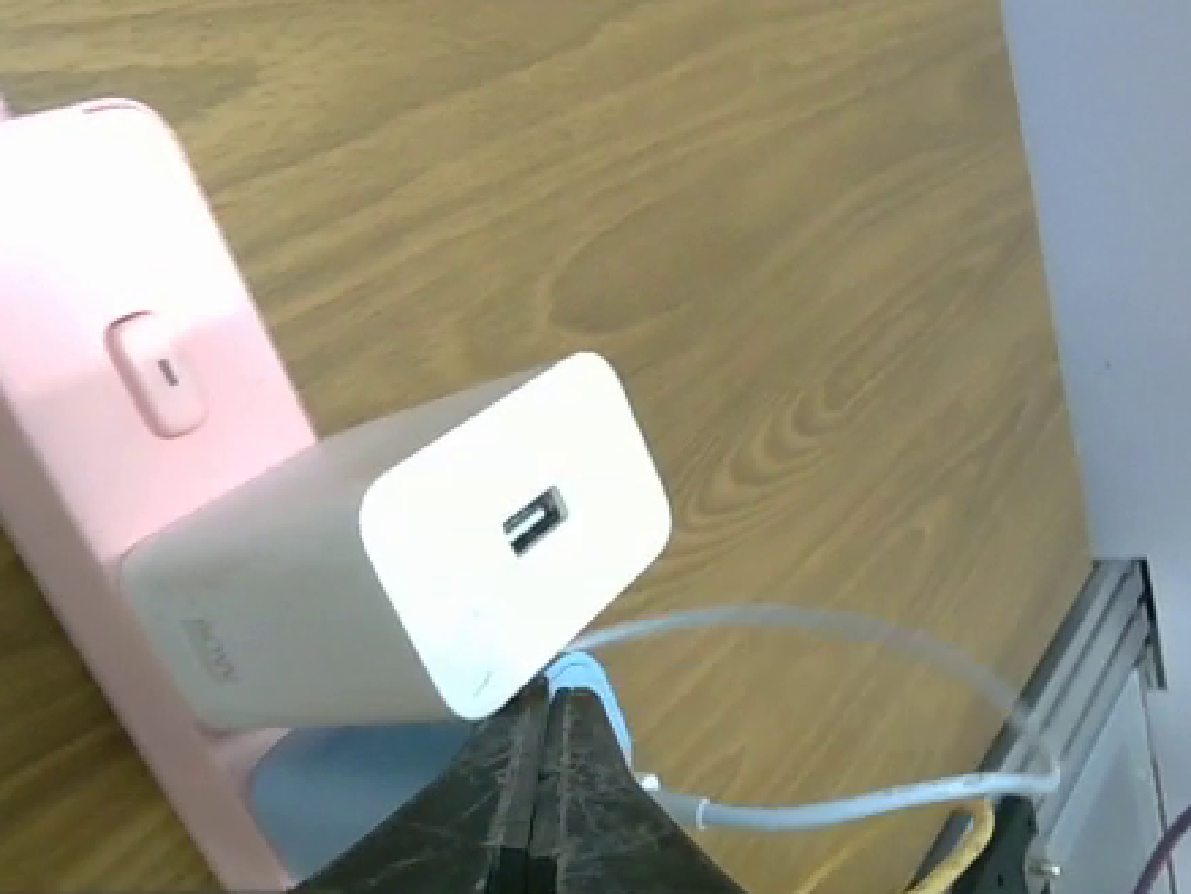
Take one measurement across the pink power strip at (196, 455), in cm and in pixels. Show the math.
True size ≈ 4.9 cm
Opposite edges: (22, 559), (296, 397)
Apparent size = √((296 - 22)² + (559 - 397)²) = 318 px
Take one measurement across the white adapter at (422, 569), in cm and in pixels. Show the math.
True size ≈ 7.6 cm
Opposite edges: (170, 671), (657, 476)
Apparent size = √((657 - 170)² + (671 - 476)²) = 525 px
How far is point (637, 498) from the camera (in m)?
0.153
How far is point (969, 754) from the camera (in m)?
0.464
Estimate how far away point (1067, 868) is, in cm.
55.2
